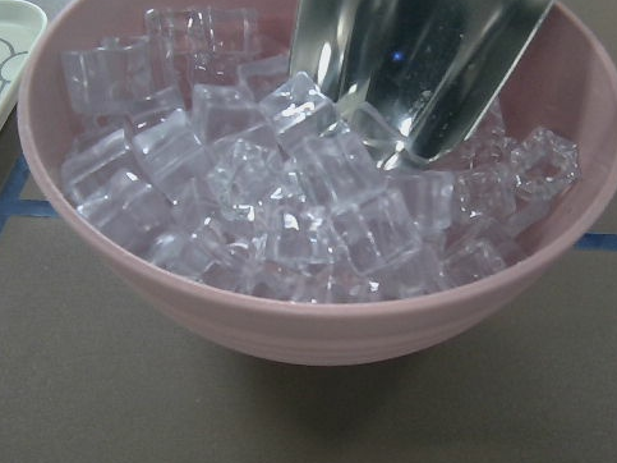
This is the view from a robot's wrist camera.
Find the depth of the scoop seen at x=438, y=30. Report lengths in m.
0.231 m
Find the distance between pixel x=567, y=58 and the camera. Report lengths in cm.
22.2 cm
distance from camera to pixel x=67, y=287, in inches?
10.4 in
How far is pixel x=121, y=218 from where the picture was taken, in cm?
18.8 cm
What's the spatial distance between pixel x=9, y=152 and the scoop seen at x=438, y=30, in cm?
22.4 cm
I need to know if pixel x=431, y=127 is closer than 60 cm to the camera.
yes
